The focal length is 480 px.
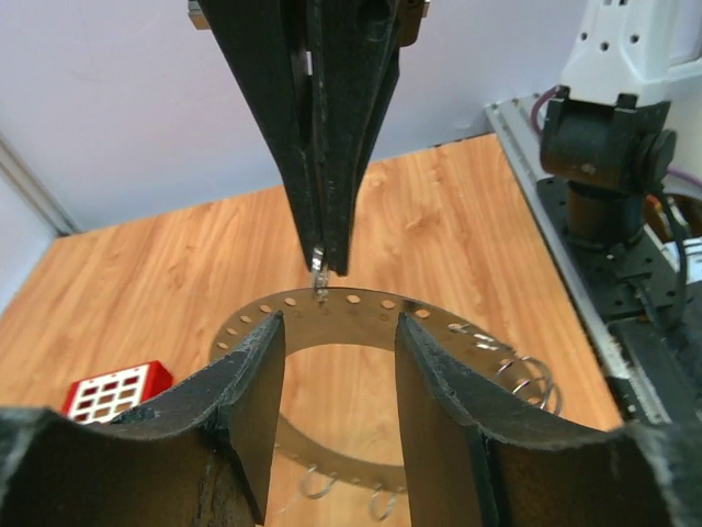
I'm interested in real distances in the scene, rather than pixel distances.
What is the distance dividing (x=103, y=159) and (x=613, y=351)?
0.744 metres

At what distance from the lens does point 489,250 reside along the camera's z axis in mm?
485

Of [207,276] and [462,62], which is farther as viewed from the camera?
[462,62]

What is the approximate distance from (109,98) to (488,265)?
22.89 inches

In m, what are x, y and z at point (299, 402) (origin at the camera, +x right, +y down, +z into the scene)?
(-0.045, 0.121, 0.413)

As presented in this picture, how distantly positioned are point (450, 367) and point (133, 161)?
76.7 cm

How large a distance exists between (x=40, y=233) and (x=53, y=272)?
0.126 m

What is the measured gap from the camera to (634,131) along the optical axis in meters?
0.339

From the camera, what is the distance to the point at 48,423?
1.31 inches

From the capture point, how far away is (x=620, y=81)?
333 millimetres

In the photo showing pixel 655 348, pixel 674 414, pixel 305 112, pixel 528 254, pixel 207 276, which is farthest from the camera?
pixel 207 276

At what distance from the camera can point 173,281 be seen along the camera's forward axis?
0.595 m

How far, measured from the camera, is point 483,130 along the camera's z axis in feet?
2.375

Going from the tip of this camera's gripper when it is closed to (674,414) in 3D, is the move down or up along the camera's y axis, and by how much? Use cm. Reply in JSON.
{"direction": "down", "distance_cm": 8.5}

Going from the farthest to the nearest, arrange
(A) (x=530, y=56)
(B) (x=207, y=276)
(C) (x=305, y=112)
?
(A) (x=530, y=56) → (B) (x=207, y=276) → (C) (x=305, y=112)

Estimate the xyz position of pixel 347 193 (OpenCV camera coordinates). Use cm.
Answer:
(-0.1, -2.0, 13.6)

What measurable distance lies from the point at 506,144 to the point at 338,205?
1.751ft

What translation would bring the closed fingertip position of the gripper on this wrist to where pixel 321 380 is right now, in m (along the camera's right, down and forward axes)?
(-0.023, 0.086, 0.275)

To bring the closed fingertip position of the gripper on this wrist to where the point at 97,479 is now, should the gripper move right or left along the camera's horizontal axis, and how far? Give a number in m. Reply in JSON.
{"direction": "left", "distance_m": 0.018}

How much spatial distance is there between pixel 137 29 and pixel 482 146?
0.480 meters

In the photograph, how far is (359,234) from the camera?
22.05 inches

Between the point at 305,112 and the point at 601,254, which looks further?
the point at 601,254

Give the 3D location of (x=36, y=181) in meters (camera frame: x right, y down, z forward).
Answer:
(-0.513, -0.133, 0.763)

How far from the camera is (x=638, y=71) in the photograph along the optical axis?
12.85 inches

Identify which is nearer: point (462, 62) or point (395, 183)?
point (395, 183)

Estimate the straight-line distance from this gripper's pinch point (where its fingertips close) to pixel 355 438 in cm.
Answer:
25.6

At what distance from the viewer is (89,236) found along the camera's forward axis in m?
0.743
